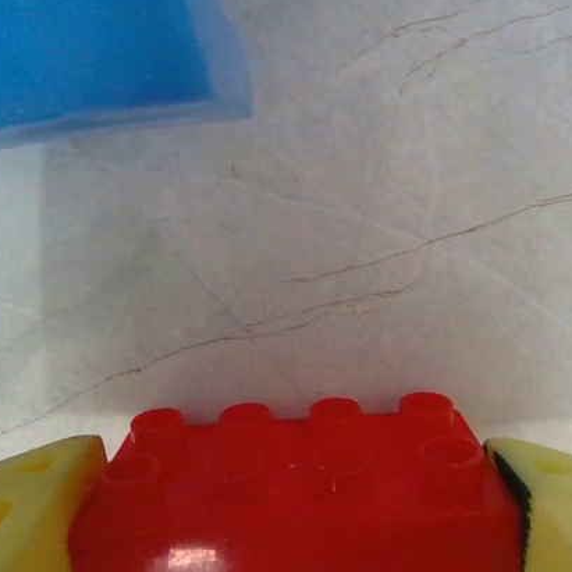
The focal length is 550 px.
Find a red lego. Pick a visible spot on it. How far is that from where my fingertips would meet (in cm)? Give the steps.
Where the fingertips would meet: pixel (293, 468), depth ≈ 9.3 cm
Red lego: pixel (341, 500), depth ≈ 7.4 cm
Ahead = object depth - fingertip depth = 7.4 - 9.3 = -1.9 cm
Right of the fingertips ≈ 0.6 cm
Down from the fingertips ≈ -0.3 cm
Straight-line distance = √(ahead² + right² + down²) = √((-1.9)² + 0.6² + (-0.3)²) = 2.0 cm
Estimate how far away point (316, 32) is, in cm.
9.2
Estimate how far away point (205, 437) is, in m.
0.093
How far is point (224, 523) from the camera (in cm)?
7.2
